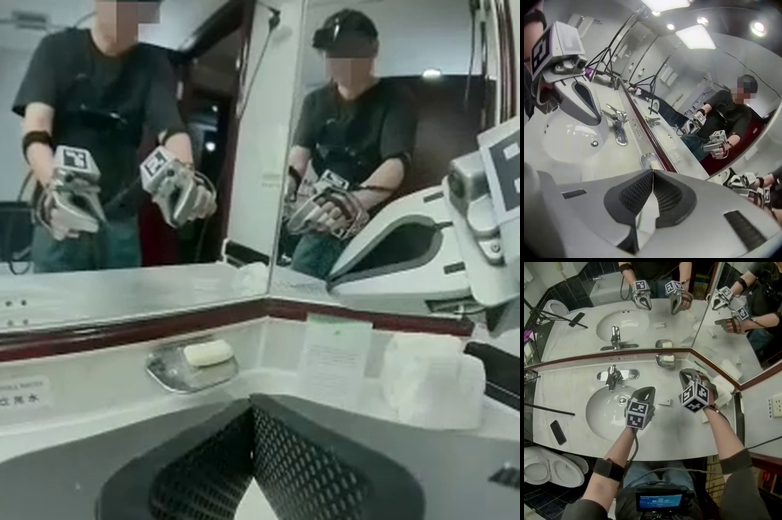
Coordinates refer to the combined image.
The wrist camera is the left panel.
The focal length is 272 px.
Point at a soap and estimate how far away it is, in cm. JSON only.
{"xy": [211, 355], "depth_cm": 33.8}
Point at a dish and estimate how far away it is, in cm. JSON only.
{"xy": [173, 376], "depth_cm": 29.3}
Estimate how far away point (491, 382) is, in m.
0.371
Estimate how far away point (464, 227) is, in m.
0.143
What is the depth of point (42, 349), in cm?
24.6
